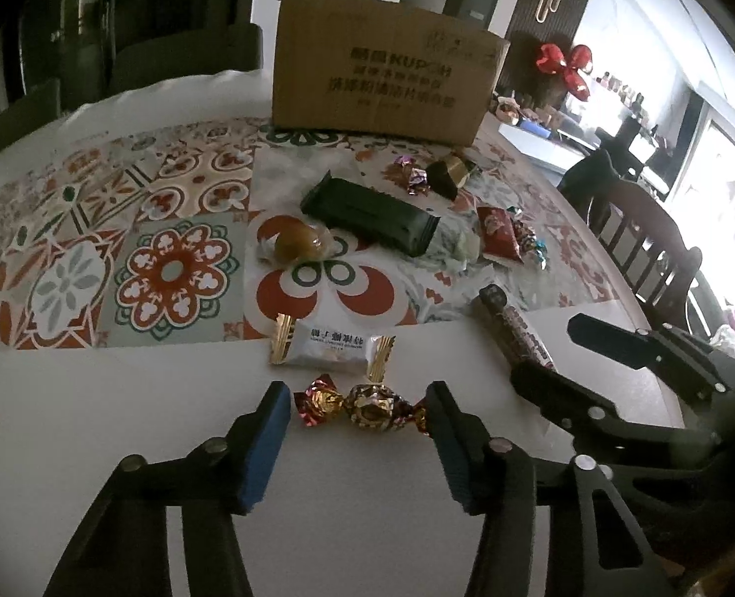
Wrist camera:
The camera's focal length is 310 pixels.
Query: Tell me how far it is between the spot at pixel (x=386, y=52) and the spot at pixel (x=199, y=427). (Unit: mm) Roughly is fine. Don't use digits.
Result: Three hundred seventeen millimetres.
Query: Distance of the spot at pixel (x=395, y=150) from the lens? (Unit: mm) Roughly is fine. Don't use digits.
Result: Two hundred eighty-six millimetres.
Query: In this picture, how far from the camera is the spot at pixel (x=396, y=103)? (Unit: mm) Roughly is fine. Don't use digits.
Result: Two hundred sixty-two millimetres.
Query: Is it the spot at pixel (x=199, y=427) or the spot at pixel (x=386, y=52) that's closer to the camera?
Result: The spot at pixel (x=199, y=427).
Query: Distance from the spot at pixel (x=395, y=150) to the spot at pixel (x=323, y=140)? (Unit: mm) Roughly is fine. Don't use digits.
Result: Seventy-four millimetres.
Query: I want to know how far the spot at pixel (x=344, y=467) is from the camera. (Unit: mm) Roughly is fine. Don't use digits.
Result: One hundred thirteen millimetres.
Query: Can you tell how far the spot at pixel (x=329, y=101) is from the camera? (Unit: mm) Roughly is fine. Don't use digits.
Result: Two hundred forty-eight millimetres.
Query: What's the length of the vector from the spot at pixel (x=396, y=103) to the spot at pixel (x=344, y=467)? (Unit: mm) Roughly is fine. Don't use digits.
Result: Three hundred nine millimetres.
